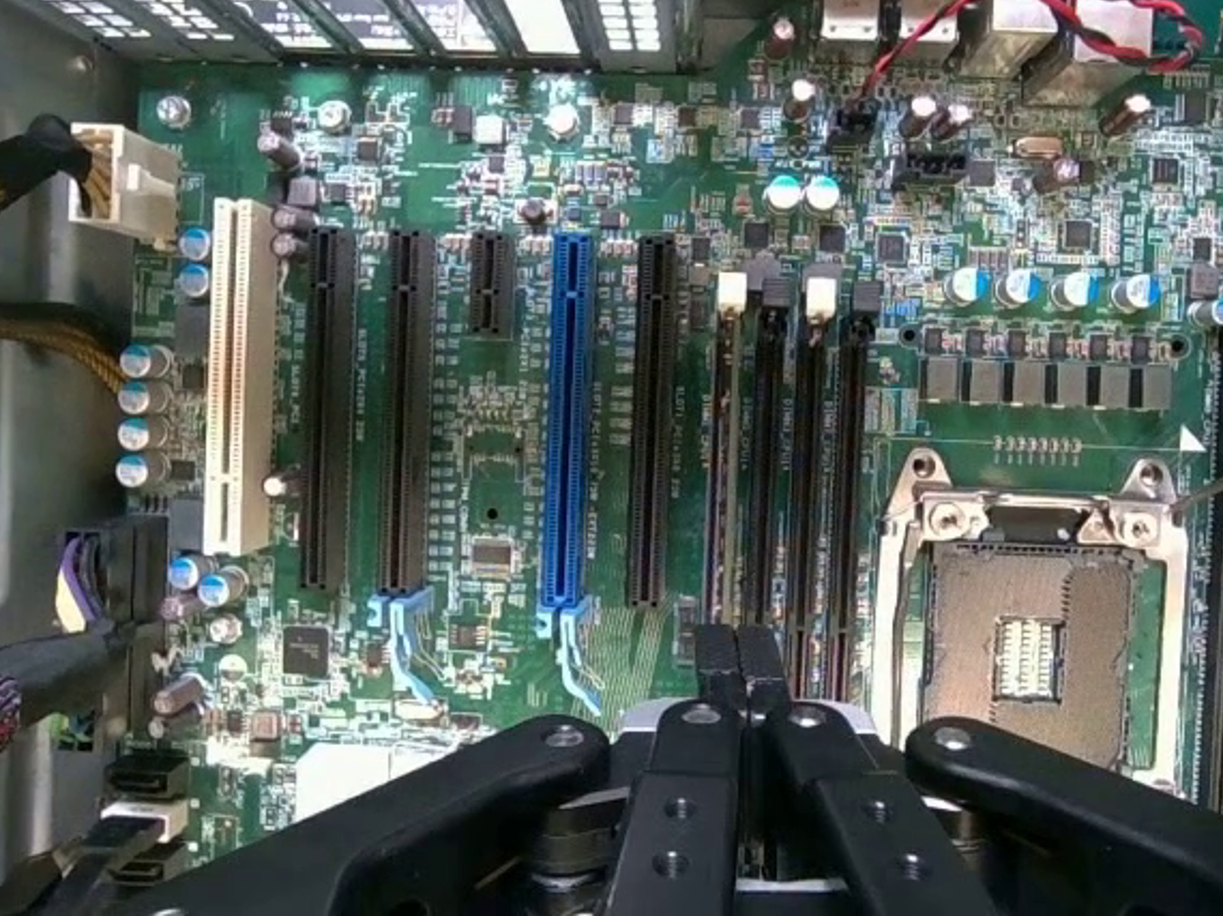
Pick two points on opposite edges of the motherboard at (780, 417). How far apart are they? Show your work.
Actual size ~ 27.2 cm
Endpoints: (122, 459), (1216, 390)
Apparent size = sqrt((1216 - 122)**2 + (459 - 390)**2) = 1096 px
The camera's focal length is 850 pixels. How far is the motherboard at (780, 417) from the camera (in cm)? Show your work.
Depth = focal length * actual size / apparent size = 850 * 27.2 / 1096 = 21.1 cm
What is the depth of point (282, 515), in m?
0.215
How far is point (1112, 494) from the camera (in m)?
0.208
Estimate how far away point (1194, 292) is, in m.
0.205
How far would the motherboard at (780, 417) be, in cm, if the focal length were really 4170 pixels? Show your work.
Depth = focal length * actual size / apparent size = 4170 * 27.2 / 1096 = 103.5 cm
